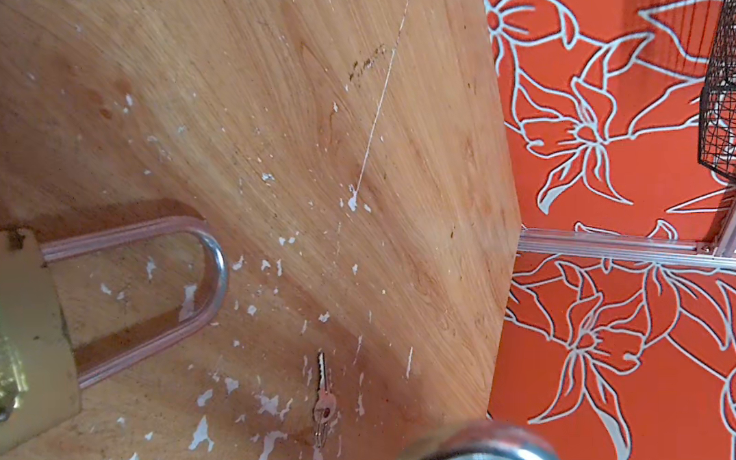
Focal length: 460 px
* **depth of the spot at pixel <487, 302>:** 0.692 metres
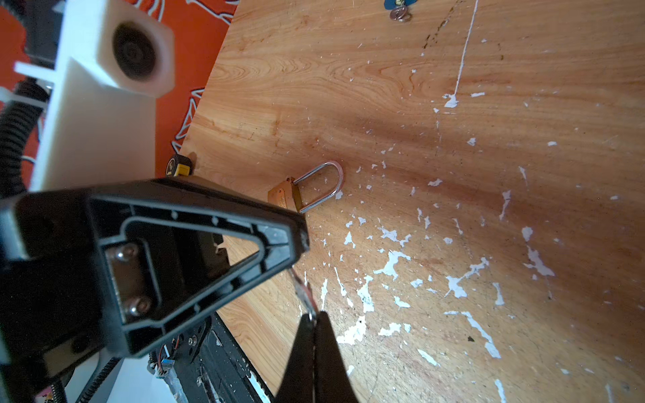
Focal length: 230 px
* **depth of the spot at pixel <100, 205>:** 0.086 metres
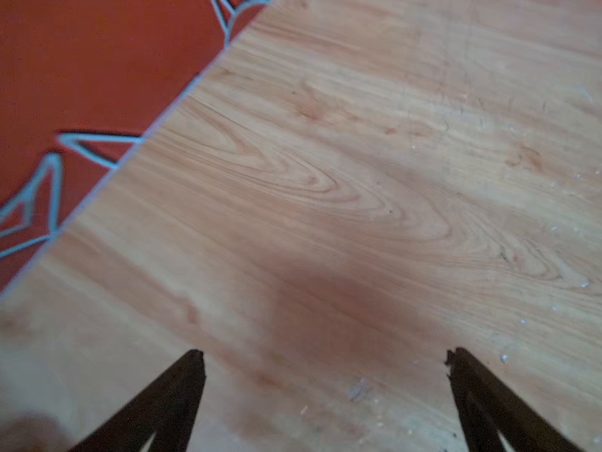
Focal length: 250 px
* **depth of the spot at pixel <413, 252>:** 0.166 metres
